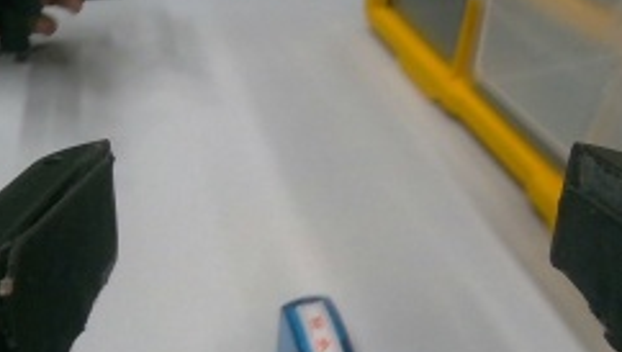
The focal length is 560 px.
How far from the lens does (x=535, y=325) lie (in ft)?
0.912

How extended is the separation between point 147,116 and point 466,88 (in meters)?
0.224

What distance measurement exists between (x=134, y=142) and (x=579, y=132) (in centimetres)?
27.6

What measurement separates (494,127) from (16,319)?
0.335 m

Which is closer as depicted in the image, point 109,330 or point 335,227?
point 109,330

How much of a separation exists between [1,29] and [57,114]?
0.083 meters

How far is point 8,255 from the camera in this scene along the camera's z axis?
6.4 centimetres

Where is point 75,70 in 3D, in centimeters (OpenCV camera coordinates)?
(-18.7, -8.4, 43.1)

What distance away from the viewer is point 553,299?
11.39 inches

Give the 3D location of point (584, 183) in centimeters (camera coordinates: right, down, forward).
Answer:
(4.2, 0.1, 8.9)

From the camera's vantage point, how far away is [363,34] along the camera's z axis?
495mm

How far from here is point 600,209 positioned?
0.282ft

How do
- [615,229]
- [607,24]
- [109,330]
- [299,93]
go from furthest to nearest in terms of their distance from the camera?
[299,93]
[109,330]
[607,24]
[615,229]

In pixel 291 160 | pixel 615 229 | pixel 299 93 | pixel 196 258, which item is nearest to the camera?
pixel 615 229

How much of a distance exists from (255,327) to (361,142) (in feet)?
0.515

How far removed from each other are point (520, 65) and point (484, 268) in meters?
0.137

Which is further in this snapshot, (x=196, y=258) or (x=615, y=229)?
(x=196, y=258)

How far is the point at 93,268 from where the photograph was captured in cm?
8.6

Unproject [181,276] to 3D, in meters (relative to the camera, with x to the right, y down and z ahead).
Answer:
(-0.067, 0.052, 0.290)

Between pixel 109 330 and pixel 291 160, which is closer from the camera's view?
pixel 109 330

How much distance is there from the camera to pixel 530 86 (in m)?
0.197

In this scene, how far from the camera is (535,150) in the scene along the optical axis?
0.338 m

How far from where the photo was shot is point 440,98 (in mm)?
404
